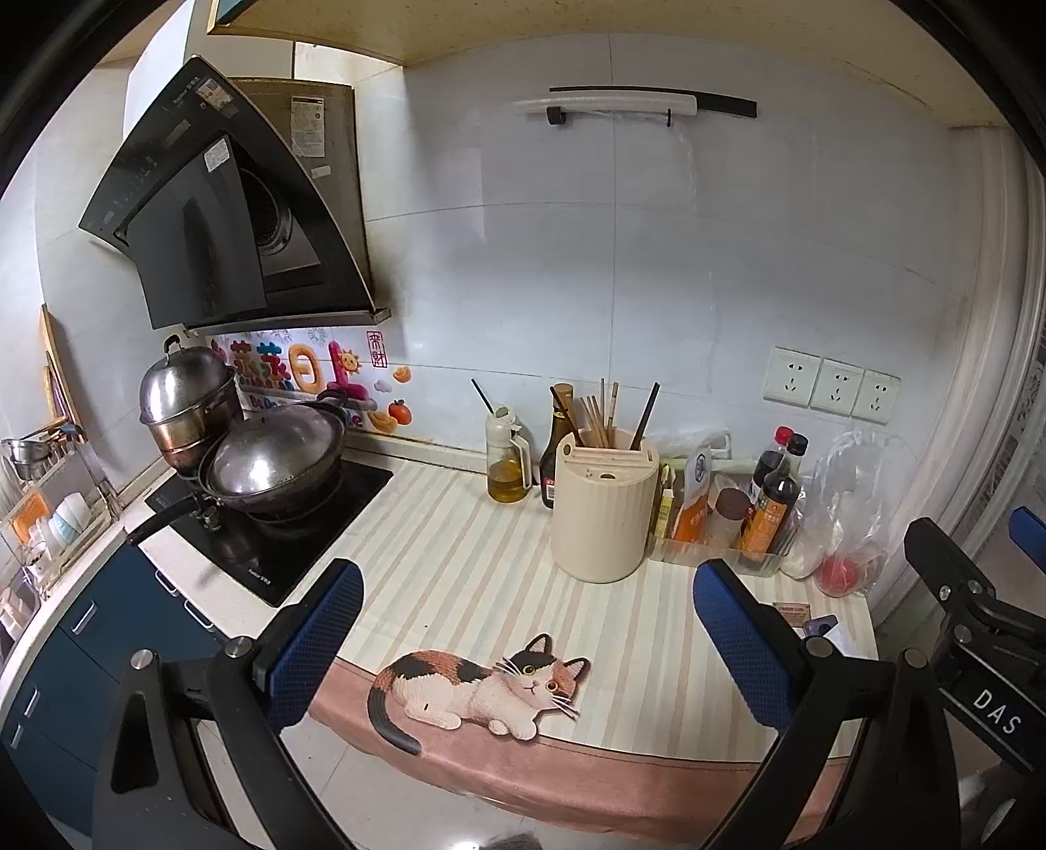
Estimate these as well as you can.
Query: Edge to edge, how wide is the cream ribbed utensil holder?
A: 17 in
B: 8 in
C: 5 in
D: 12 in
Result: C: 5 in
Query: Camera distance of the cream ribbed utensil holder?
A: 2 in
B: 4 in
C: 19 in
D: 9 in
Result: C: 19 in
